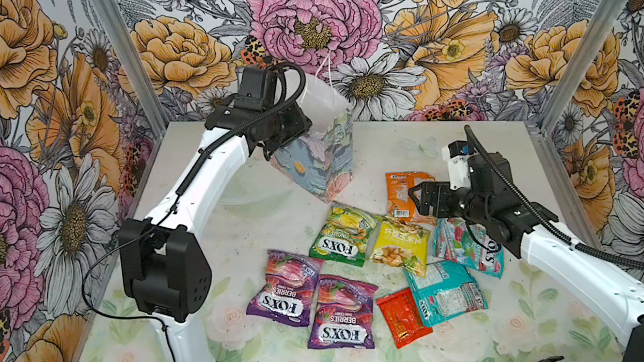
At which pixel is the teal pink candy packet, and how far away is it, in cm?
(455, 239), 94.4 cm
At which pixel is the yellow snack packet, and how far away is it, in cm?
(400, 243), 94.3 cm
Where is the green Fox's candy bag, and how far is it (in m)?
(344, 238), 0.956 m
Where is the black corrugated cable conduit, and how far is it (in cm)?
(486, 157), 58.1 cm
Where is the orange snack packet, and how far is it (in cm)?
(400, 206), 101.3 cm
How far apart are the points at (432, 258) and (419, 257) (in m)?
0.040
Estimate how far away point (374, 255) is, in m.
0.911
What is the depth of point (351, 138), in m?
0.980
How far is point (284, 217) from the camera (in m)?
1.028
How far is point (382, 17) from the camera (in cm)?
101.2
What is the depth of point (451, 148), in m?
0.778
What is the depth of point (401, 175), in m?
1.091
